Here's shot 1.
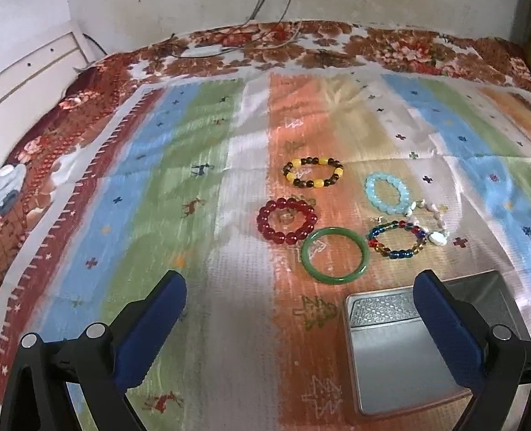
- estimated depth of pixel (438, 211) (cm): 31.4
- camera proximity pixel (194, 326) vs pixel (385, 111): pixel (194, 326)
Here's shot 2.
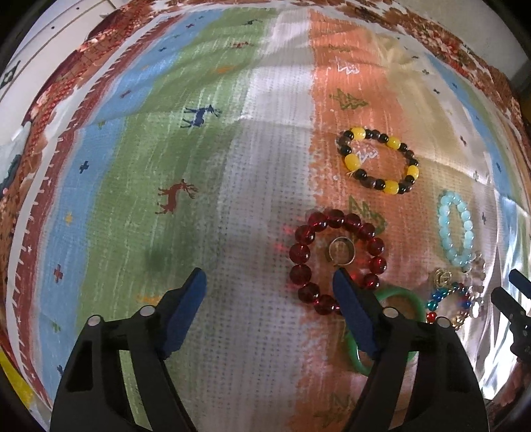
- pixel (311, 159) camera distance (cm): 15.2
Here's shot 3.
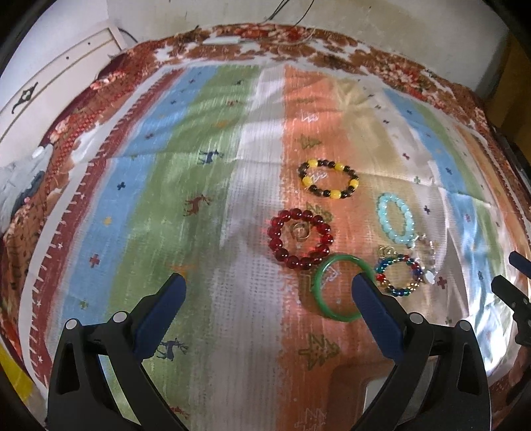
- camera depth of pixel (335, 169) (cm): 27.5
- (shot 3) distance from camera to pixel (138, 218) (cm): 21.6
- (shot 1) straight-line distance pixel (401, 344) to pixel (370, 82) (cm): 63.0
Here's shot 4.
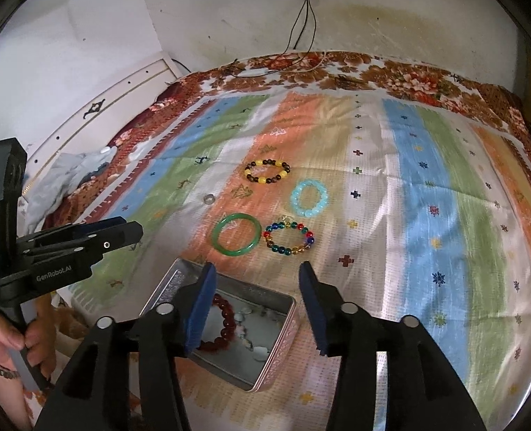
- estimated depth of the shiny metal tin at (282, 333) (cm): 15.1
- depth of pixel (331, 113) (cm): 50.5
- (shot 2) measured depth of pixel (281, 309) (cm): 11.9
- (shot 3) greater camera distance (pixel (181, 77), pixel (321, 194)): pixel (181, 77)
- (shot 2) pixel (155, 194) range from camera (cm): 13.8
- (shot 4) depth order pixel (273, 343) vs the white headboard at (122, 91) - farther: white headboard at (122, 91)
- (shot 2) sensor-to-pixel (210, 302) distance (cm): 11.8
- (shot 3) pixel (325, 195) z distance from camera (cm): 24.9
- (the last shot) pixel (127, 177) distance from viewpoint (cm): 51.3
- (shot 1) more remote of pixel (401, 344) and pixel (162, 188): pixel (162, 188)
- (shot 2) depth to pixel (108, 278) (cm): 11.7
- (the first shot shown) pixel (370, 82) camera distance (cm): 61.8
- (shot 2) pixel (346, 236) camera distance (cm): 13.6
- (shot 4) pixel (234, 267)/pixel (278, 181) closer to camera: pixel (234, 267)
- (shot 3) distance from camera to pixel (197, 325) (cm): 16.2
